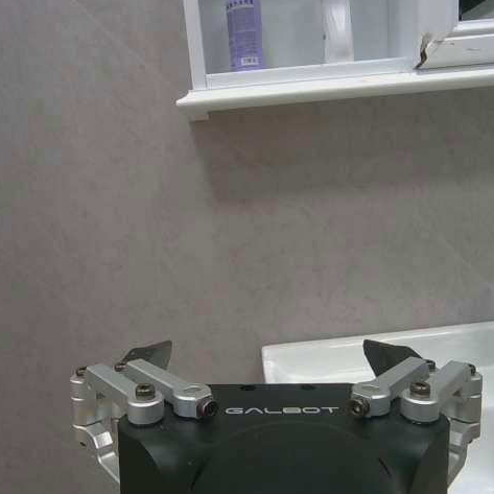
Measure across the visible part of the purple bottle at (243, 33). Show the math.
Physical span ~ 4.1 cm
Edge pixels: (229, 35), (262, 32)
Span in pixels = sqrt((262 - 229)**2 + (35 - 32)**2) = 33 px
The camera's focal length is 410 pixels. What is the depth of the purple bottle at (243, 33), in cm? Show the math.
Distance = focal length * physical span / span in pixels = 410 * 4.1 / 33 = 50.9 cm
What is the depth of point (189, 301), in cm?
66.9
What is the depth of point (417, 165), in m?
0.633
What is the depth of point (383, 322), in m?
0.686
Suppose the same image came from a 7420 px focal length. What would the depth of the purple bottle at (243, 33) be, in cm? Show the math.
Distance = focal length * physical span / span in pixels = 7420 * 4.1 / 33 = 921.9 cm
